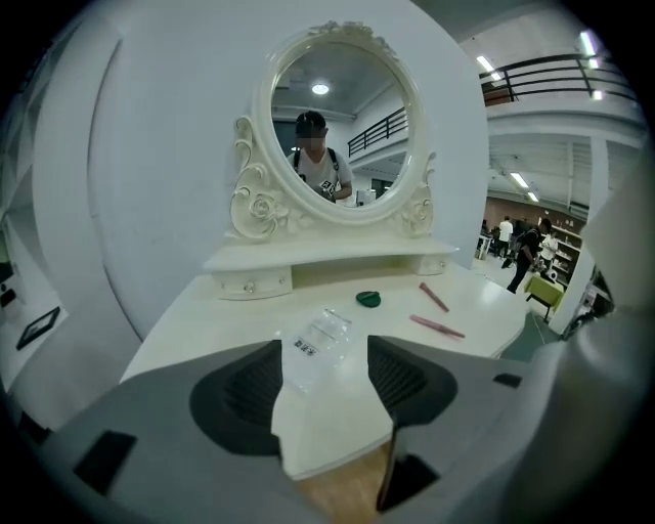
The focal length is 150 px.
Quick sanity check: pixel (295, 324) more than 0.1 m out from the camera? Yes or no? yes
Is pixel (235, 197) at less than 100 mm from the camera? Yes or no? no
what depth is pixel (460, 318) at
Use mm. roughly 260 mm
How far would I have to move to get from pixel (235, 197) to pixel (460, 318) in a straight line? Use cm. roughly 58.8 cm
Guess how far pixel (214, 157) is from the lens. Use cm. roughly 30.0 cm
